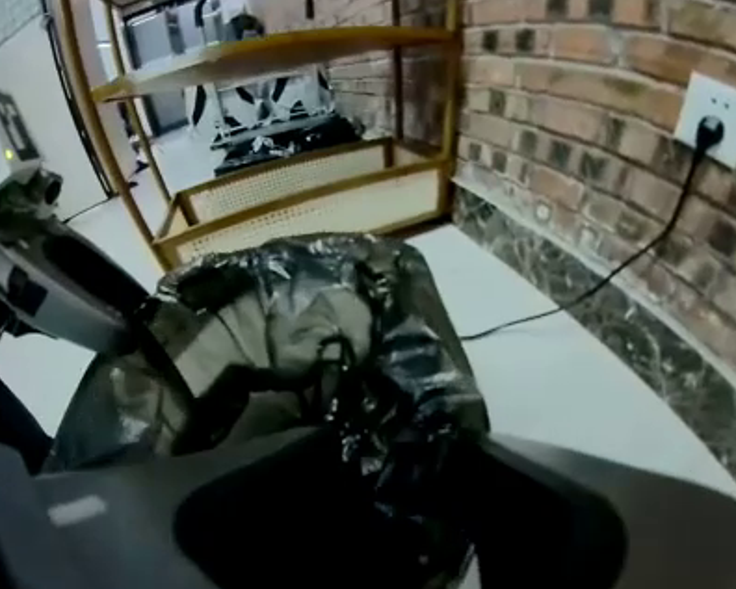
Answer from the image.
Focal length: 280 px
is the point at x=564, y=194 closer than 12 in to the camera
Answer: no
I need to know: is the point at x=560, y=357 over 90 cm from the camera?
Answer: no
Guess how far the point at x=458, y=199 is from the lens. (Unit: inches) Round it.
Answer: In camera coordinates, the point at x=458, y=199 has a depth of 26 in.
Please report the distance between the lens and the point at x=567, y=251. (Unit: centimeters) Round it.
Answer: The estimated depth of the point at x=567, y=251 from the camera is 42 cm.
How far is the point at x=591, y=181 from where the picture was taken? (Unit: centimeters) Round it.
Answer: Measured from the camera, the point at x=591, y=181 is 34 cm away.
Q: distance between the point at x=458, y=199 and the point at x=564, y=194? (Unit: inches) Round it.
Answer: The direct distance between the point at x=458, y=199 and the point at x=564, y=194 works out to 12 in.
